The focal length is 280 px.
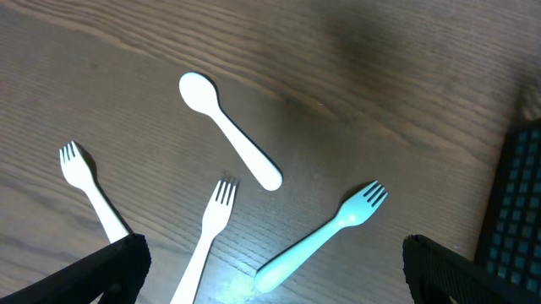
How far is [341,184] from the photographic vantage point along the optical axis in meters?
0.28

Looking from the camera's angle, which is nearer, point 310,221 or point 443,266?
point 443,266

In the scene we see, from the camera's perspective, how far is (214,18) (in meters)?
0.31

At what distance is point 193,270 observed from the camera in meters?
0.28

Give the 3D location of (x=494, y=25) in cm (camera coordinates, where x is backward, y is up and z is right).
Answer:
(-28.8, 13.5, 23.5)

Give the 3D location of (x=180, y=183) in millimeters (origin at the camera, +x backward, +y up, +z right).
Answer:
(-289, -33, -97)

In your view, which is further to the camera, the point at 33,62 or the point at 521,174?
the point at 33,62

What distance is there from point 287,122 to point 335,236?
0.13 metres

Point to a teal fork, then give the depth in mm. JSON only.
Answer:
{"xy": [325, 236], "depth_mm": 270}

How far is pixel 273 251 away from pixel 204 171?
108 millimetres

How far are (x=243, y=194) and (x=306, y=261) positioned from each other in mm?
91

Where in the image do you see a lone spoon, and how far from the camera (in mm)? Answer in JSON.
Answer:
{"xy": [229, 127], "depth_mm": 291}

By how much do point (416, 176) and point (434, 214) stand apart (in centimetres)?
4.1

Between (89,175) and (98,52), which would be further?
(98,52)

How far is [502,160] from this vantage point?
27.0 cm

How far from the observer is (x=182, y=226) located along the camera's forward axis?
284 millimetres

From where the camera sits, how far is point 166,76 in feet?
1.00

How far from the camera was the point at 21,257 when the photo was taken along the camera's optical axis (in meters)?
0.29

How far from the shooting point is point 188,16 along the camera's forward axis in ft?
1.03
